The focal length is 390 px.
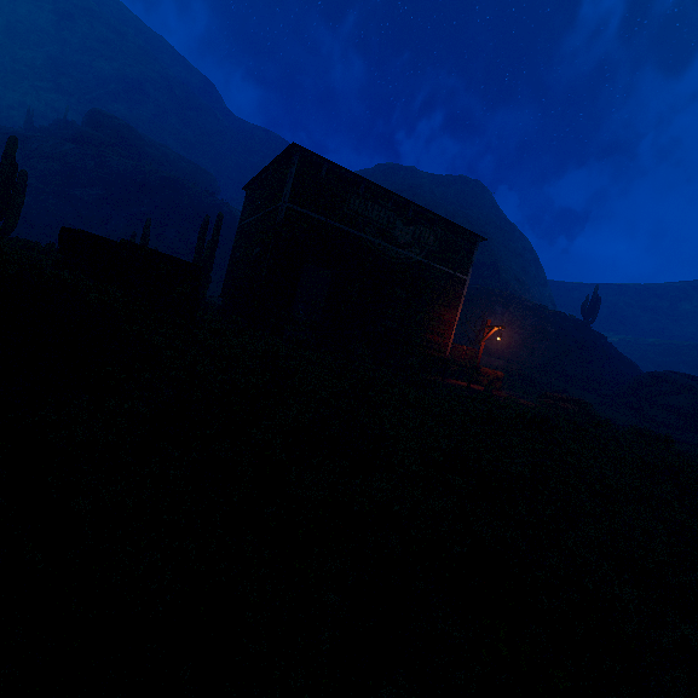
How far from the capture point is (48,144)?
39.9 meters

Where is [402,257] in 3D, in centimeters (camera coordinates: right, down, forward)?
(241, -418, 1747)

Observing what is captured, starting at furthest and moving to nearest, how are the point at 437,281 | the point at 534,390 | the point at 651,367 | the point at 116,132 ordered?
1. the point at 651,367
2. the point at 116,132
3. the point at 534,390
4. the point at 437,281

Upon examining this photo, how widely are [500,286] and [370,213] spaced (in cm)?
3219

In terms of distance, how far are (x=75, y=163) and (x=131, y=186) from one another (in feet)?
19.5

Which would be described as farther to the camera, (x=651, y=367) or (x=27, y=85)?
(x=27, y=85)

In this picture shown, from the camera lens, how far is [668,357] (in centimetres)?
5710

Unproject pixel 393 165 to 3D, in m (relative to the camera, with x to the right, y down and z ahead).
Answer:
(7.55, -30.96, 64.80)

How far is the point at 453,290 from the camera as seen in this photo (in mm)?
19170

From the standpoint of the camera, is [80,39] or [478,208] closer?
[478,208]

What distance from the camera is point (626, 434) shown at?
12983mm

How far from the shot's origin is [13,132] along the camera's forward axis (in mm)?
40762

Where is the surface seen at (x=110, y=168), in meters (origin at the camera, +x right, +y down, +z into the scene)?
(-24.72, -18.76, 39.76)

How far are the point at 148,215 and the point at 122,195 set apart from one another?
327 cm

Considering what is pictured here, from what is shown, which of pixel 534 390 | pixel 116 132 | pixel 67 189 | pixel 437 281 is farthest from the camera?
pixel 116 132

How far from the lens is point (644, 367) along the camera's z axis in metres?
57.7

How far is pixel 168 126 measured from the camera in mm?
78517

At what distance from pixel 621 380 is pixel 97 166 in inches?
2158

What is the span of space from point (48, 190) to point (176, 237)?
12.0m

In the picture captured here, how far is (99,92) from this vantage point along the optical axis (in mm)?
69173

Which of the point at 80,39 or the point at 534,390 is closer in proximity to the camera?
the point at 534,390

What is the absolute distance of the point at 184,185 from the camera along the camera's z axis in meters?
42.9

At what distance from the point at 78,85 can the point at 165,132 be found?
14659 mm
